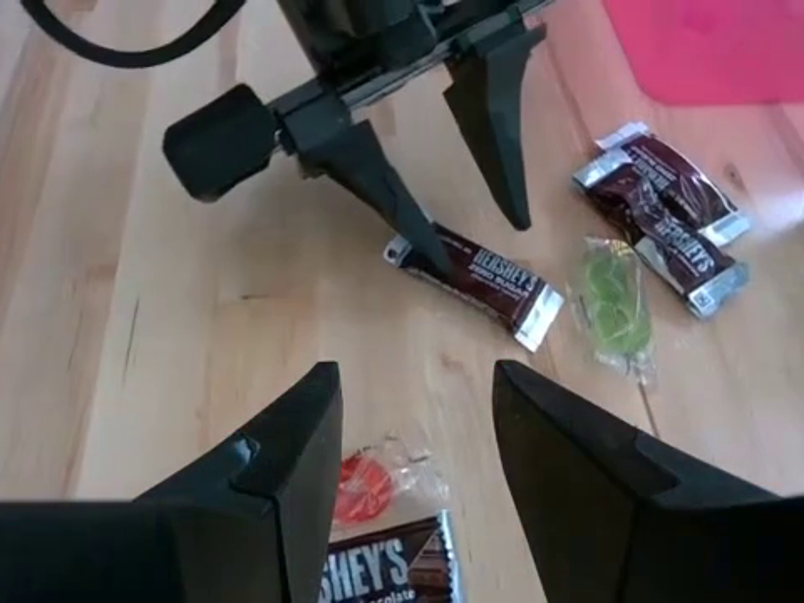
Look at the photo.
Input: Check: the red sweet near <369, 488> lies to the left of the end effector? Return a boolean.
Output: true
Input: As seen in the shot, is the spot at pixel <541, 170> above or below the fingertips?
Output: above
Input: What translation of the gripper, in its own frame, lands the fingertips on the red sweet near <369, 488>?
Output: 1.4 cm to the left, then 7.7 cm down, then 6.4 cm forward
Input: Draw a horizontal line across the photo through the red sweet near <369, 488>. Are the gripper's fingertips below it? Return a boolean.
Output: false
